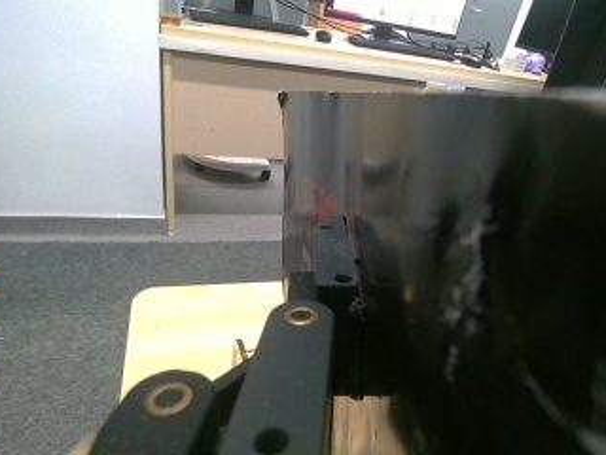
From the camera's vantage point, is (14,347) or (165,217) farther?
(165,217)

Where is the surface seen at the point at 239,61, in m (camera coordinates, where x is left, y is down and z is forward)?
(0.210, -0.552, 1.372)

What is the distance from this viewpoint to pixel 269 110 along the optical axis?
1.487 meters

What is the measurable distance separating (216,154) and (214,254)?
0.376 m

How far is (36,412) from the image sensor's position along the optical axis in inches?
38.02

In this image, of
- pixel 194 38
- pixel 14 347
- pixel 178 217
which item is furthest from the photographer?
pixel 178 217

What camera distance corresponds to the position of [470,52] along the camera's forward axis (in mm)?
1754

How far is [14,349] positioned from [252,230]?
0.894 m

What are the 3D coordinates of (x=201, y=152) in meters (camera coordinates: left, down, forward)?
(0.372, -0.276, 1.527)

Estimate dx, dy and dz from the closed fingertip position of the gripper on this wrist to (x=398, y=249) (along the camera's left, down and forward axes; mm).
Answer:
(-6, -3, -33)

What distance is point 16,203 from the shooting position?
4.792ft

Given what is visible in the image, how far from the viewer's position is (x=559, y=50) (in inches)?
53.03

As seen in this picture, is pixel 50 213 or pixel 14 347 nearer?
pixel 14 347

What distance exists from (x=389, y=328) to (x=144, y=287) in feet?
4.589

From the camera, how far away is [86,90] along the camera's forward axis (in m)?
1.303

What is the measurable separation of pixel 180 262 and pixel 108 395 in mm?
548

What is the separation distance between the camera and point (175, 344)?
1.361ft

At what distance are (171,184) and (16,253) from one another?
0.564 m

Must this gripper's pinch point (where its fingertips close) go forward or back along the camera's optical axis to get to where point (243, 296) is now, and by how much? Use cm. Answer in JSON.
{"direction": "forward", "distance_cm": 37.6}

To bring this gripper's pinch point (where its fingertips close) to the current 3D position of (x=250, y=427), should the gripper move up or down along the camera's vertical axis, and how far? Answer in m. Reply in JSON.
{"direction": "down", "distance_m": 0.017}

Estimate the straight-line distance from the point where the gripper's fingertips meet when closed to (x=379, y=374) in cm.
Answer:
3.5

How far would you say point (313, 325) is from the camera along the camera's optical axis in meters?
0.069

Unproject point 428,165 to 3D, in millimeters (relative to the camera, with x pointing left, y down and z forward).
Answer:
(-21, -10, 69)

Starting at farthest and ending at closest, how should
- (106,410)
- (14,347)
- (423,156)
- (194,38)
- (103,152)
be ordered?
(103,152), (194,38), (14,347), (106,410), (423,156)

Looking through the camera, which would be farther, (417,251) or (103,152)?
(103,152)

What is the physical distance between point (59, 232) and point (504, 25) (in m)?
2.303

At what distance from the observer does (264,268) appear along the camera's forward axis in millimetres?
1524
